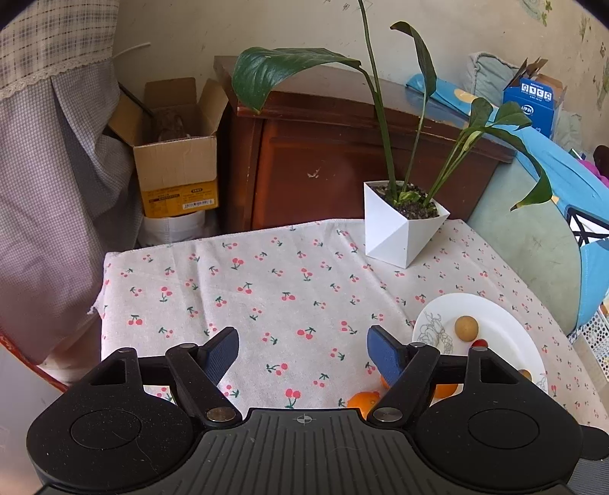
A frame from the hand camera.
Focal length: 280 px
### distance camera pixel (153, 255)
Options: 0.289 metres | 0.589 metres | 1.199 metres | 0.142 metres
0.289 metres

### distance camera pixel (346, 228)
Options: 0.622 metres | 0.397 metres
0.397 metres

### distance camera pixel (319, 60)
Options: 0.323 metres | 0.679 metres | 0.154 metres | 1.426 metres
0.154 metres

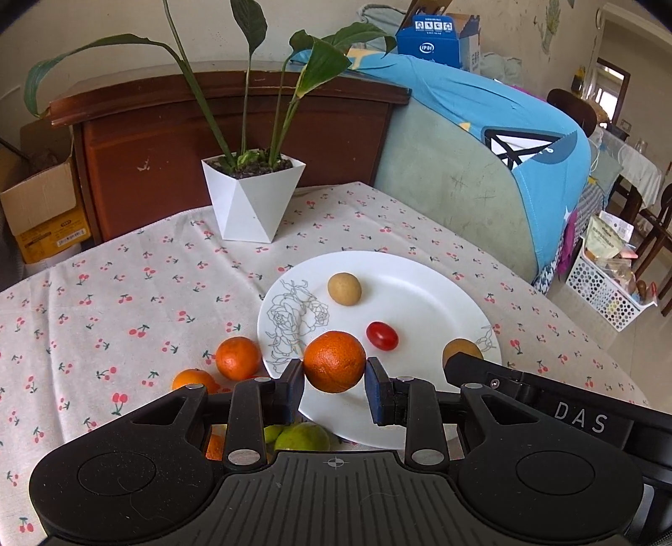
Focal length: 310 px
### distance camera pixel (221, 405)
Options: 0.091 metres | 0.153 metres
0.091 metres

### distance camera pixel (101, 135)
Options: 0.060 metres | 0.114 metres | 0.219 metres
0.219 metres

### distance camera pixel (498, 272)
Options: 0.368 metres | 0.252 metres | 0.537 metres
0.368 metres

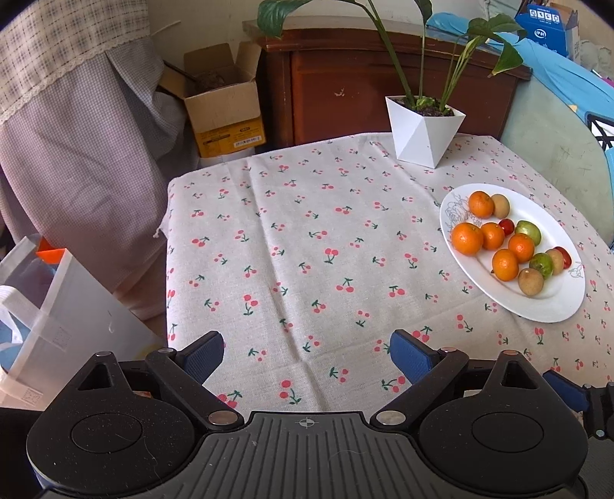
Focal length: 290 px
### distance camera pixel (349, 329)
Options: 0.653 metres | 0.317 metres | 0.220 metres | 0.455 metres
0.220 metres

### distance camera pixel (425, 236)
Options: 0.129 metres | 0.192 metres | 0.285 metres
0.285 metres

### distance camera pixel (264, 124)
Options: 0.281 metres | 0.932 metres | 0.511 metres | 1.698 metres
0.511 metres

